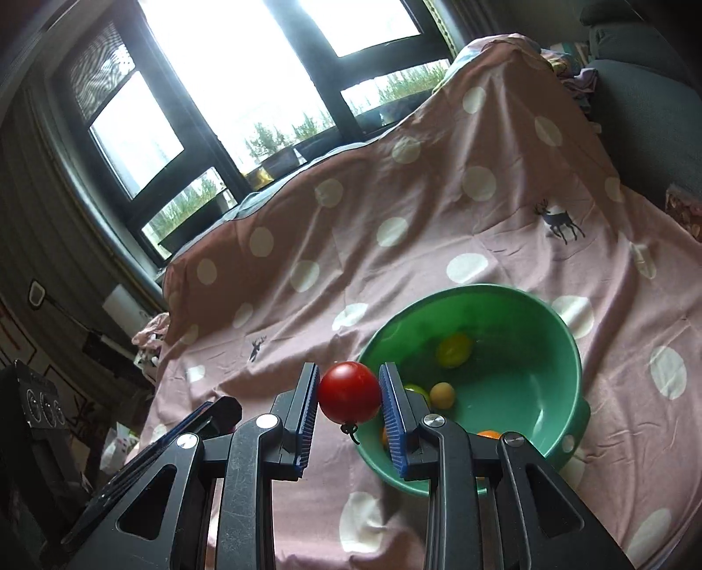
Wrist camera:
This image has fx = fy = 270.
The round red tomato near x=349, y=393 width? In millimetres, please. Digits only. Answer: 29
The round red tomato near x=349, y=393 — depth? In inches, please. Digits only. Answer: 4.2
